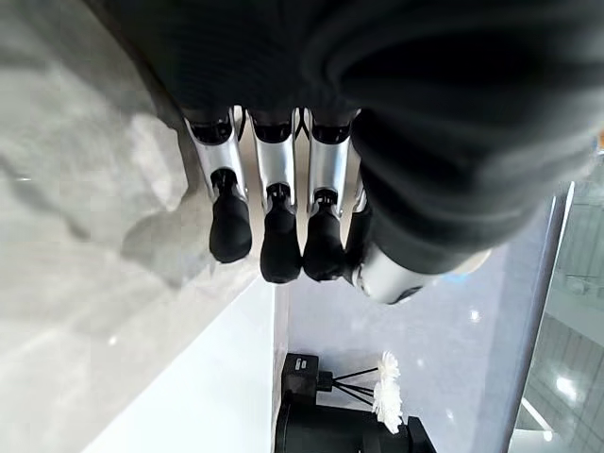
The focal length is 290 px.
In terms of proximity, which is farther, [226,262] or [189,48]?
[226,262]

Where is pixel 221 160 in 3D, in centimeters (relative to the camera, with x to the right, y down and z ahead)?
(-3.3, -3.2, 11.3)

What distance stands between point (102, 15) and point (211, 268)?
10.5cm

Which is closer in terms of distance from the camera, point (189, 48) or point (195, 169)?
point (189, 48)

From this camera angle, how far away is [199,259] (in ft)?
0.442

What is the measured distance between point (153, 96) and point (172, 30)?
27 mm

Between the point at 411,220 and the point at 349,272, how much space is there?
2.39 inches

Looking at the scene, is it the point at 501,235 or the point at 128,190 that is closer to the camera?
the point at 501,235

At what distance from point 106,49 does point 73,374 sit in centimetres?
8.0

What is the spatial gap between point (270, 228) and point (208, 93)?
0.059 m

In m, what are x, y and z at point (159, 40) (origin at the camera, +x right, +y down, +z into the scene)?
(-0.034, -0.047, 0.067)

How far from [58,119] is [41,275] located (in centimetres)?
3.3

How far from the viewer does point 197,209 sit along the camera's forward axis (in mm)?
125

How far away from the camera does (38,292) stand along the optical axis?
0.062 m

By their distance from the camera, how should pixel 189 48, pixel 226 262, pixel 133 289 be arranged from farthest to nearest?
pixel 226 262 → pixel 133 289 → pixel 189 48

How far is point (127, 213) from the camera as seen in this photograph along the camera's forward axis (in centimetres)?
8.5

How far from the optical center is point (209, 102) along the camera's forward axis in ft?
0.281

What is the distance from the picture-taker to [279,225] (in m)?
0.129

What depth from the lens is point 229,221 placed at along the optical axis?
0.111 m

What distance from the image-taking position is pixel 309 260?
0.121 metres

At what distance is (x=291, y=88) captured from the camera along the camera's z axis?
2.87 inches

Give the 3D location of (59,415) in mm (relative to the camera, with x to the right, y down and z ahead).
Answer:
(-62, 43, 74)

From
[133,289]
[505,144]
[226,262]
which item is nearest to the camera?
[505,144]
